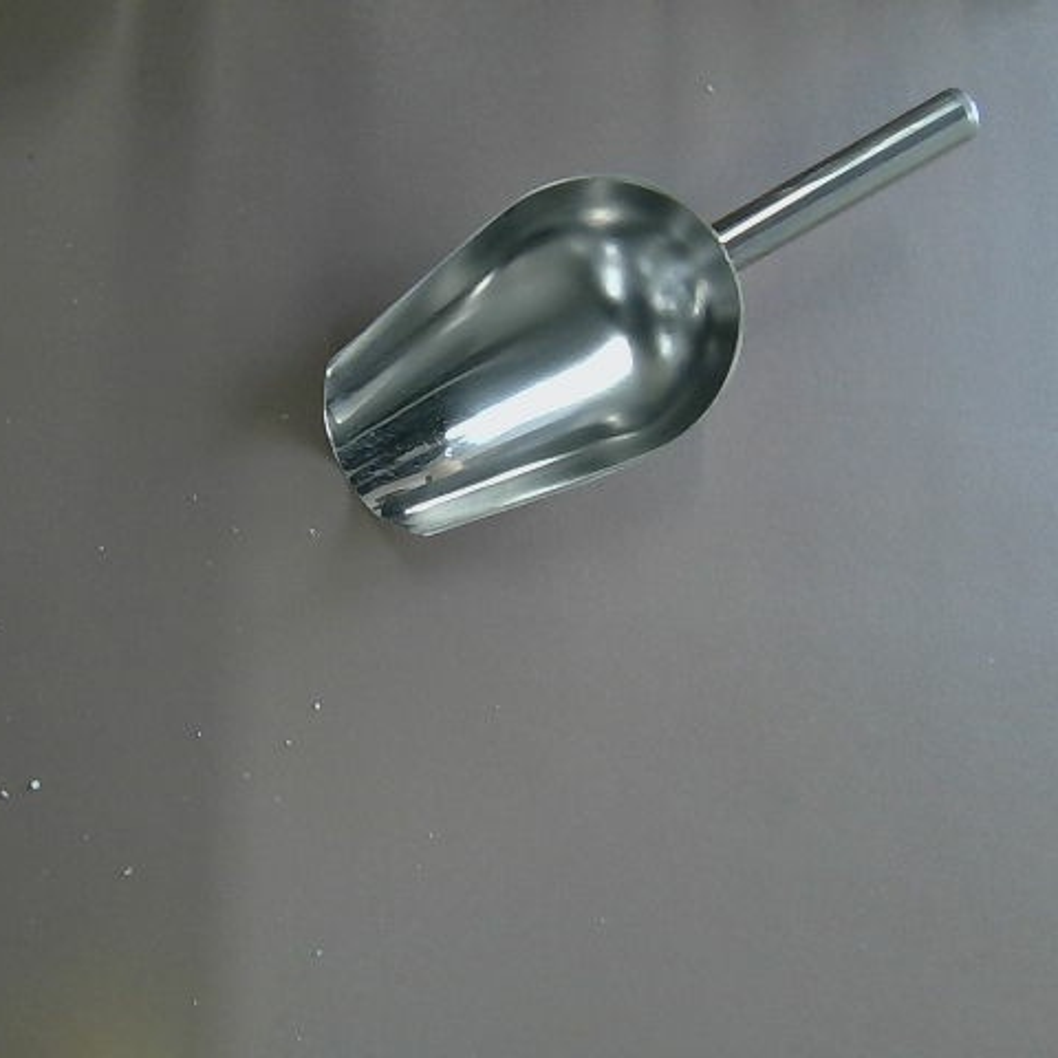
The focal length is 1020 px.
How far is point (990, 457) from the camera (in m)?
0.39
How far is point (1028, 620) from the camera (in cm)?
38.4
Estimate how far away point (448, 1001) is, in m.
0.36
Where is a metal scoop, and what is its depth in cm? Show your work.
Location: (541, 364)
Edges: (580, 178), (724, 381)
Size in the image = sqrt((724 - 580)^2 + (381 - 178)^2) = 249 px
Real size ≈ 8.4 cm
Depth = focal length * real size / size in the image = 1020 * 8.4 / 249 = 34.4 cm
